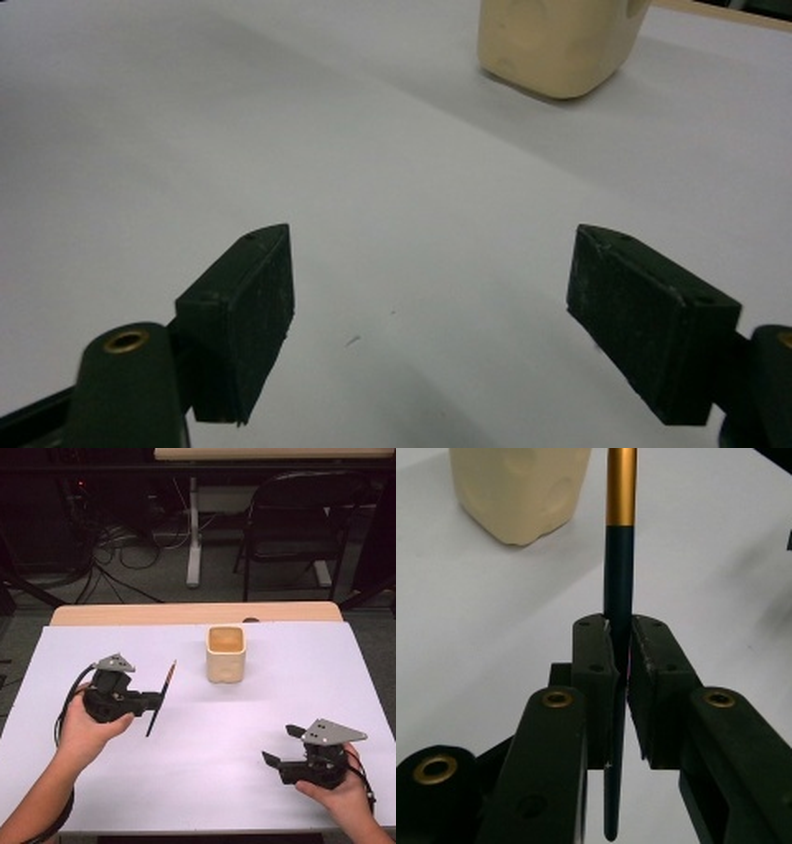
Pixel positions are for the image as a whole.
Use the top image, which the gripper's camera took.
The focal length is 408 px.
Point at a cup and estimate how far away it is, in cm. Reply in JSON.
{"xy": [557, 43], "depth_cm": 22.3}
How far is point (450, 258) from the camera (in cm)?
17.8
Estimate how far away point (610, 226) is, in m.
0.185
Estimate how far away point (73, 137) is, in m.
0.256
